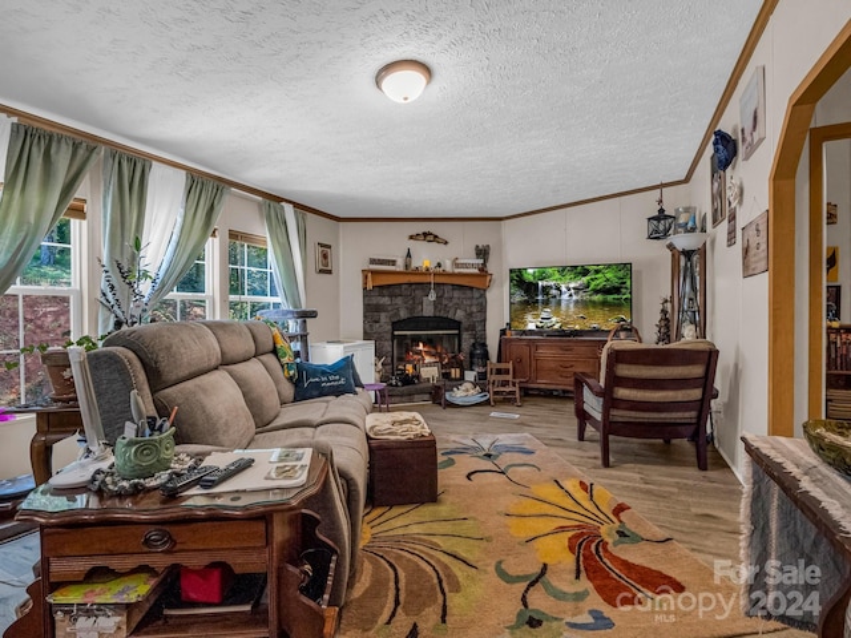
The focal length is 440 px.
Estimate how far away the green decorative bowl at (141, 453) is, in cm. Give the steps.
Opposite edges: (114, 453), (174, 453)
Real size across the view ≈ 16.8 cm
Size in pixels = 174 - 114 = 60 px
Distance = focal length × real size / size in pixels = 440 × 16.8 / 60 = 123.2 cm
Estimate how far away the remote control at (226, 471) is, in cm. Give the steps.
Opposite edges: (200, 487), (252, 458)
Real size across the view ≈ 17.3 cm
Size in pixels = √((252 - 200)² + (487 - 458)²) = 60 px
Distance = focal length × real size / size in pixels = 440 × 17.3 / 60 = 126.9 cm
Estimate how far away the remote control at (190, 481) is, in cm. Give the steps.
Opposite edges: (162, 493), (217, 466)
Real size across the view ≈ 16.7 cm
Size in pixels = √((217 - 162)² + (493 - 466)²) = 61 px
Distance = focal length × real size / size in pixels = 440 × 16.7 / 61 = 120.5 cm
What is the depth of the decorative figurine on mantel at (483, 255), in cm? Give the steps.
Opposite edges: (483, 244), (483, 271)
Real size across the view ≈ 37.4 cm
Size in pixels = 271 - 244 = 27 px
Distance = focal length × real size / size in pixels = 440 × 37.4 / 27 = 609.5 cm
